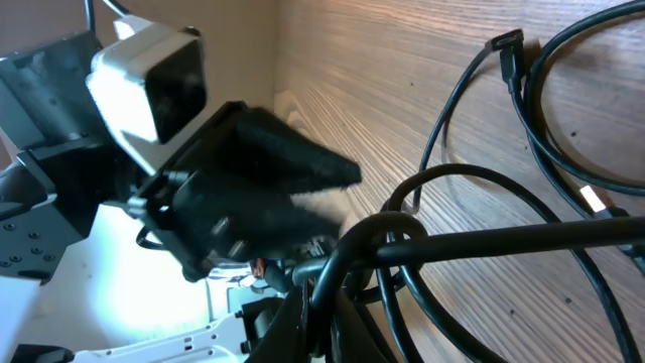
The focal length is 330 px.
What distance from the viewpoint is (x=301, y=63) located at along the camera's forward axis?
1.953 feet

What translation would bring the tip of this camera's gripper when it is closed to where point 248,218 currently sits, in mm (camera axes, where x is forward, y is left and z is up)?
(65, 34, 16)

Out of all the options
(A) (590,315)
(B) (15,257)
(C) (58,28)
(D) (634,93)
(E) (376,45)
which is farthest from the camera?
(C) (58,28)

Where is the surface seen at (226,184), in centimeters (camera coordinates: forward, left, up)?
(15.9, 4.5, -0.2)

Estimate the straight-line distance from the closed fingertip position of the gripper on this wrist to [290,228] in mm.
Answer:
66

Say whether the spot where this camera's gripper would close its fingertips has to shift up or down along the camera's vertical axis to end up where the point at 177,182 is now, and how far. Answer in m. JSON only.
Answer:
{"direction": "up", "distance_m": 0.034}

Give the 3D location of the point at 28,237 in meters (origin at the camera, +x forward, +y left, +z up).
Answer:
(0.212, 0.190, -0.037)

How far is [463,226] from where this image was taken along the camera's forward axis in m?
0.271

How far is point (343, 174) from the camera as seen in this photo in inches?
7.29

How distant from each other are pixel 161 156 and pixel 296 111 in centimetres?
50.1

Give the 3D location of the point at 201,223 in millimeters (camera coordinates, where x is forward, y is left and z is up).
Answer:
(165, 60, -22)

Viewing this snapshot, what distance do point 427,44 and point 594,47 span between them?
0.135 m

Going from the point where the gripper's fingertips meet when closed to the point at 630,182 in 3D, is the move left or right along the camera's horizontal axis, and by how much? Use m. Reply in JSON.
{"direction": "right", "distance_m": 0.157}

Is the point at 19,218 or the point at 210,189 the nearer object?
the point at 210,189

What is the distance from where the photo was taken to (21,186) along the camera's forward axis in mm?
205

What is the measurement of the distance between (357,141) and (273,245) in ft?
0.935

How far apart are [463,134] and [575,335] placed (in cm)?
15.1

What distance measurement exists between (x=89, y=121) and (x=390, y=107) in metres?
0.268

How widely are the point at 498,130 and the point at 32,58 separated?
11.40 inches

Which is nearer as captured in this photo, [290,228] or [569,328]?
[290,228]

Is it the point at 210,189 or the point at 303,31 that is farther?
the point at 303,31

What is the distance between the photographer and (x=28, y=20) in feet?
1.940

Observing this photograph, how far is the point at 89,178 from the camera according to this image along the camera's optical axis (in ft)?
0.720

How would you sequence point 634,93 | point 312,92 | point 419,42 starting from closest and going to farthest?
point 634,93, point 419,42, point 312,92

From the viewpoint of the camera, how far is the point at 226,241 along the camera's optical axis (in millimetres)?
169

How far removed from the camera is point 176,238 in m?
0.174

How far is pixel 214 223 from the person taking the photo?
0.538ft
